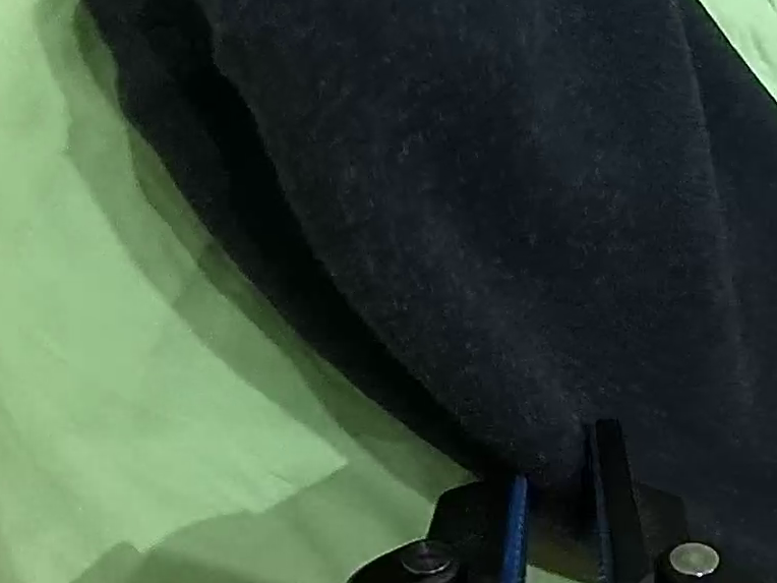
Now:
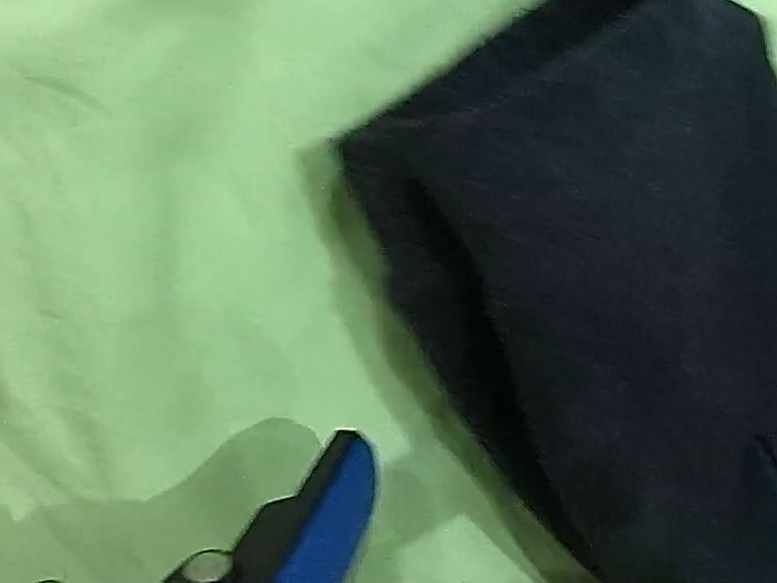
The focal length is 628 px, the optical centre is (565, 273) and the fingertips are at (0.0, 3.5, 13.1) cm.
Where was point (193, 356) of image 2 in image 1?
out of view
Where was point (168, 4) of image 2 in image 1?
out of view
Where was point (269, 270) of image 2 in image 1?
[5, 112]
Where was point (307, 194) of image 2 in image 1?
[45, 21]
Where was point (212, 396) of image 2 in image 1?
out of view
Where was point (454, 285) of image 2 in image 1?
[203, 84]
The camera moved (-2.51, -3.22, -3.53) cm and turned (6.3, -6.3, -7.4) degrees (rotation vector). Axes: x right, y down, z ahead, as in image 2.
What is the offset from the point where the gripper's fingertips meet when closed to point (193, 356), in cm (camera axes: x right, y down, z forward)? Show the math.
Match in image 1: out of view, so can't triangulate
Depth ≈ 11.7 cm
Right of the camera ≈ -8.0 cm
Down from the camera ≈ 1.8 cm
Offset = (right, down, depth) - fingertips = (-8.0, 1.8, 11.7) - (0.0, 3.5, 13.1) = (-8.0, -1.7, -1.4) cm
Would the fingertips close on that exact spot? no
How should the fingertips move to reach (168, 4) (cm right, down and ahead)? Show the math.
Match in image 1: out of view, so can't triangulate
Depth ≈ 11.2 cm
Right of the camera ≈ -9.0 cm
Down from the camera ≈ -6.1 cm
Offset = (right, down, depth) - fingertips = (-9.0, -6.1, 11.2) - (0.0, 3.5, 13.1) = (-9.0, -9.6, -1.9) cm
Would the fingertips close on that exact spot? no
